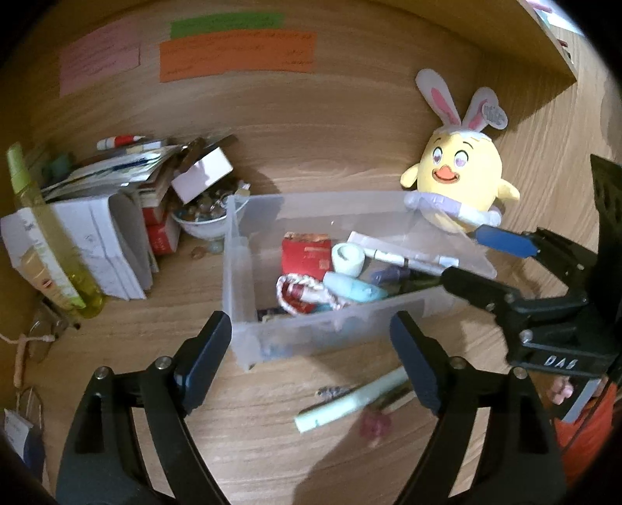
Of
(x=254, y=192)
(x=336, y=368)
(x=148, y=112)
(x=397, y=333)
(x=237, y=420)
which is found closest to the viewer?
(x=397, y=333)

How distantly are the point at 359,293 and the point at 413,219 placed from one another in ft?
0.550

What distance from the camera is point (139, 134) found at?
23.8cm

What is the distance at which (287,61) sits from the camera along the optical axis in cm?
24.0

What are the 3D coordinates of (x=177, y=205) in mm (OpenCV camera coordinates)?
(-163, -57, 256)

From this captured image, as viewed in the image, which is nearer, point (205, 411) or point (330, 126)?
point (205, 411)

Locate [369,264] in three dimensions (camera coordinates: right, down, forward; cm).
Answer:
(6.8, 1.5, 27.4)

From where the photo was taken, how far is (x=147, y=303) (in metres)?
0.221

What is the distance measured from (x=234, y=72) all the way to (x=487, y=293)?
1.131 feet

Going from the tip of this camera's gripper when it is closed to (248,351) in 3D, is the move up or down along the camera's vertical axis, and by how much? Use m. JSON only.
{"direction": "down", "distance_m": 0.040}

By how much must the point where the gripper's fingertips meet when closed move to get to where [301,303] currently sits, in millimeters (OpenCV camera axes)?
(-9, 15, 92)

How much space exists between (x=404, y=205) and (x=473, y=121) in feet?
0.676

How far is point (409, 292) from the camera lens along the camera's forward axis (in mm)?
224

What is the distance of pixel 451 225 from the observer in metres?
0.254

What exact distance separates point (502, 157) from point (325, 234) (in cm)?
35.1

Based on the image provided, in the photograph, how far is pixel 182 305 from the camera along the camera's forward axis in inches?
8.99

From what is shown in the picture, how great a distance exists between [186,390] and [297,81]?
343mm

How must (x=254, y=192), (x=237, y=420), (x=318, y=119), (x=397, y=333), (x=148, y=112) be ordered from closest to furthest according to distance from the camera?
(x=397, y=333) < (x=237, y=420) < (x=148, y=112) < (x=318, y=119) < (x=254, y=192)

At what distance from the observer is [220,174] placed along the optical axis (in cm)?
25.3

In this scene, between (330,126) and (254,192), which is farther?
(254,192)

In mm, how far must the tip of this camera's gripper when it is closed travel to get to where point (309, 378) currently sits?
94

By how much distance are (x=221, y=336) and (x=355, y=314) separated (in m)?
0.092

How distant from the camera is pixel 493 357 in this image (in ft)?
0.645

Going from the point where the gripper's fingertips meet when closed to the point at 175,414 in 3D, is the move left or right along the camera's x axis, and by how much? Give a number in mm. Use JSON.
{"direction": "left", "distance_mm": 38}

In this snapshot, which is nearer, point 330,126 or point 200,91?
point 200,91

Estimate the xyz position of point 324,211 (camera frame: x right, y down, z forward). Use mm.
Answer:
(15, -48, 285)

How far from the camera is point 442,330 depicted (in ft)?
0.747
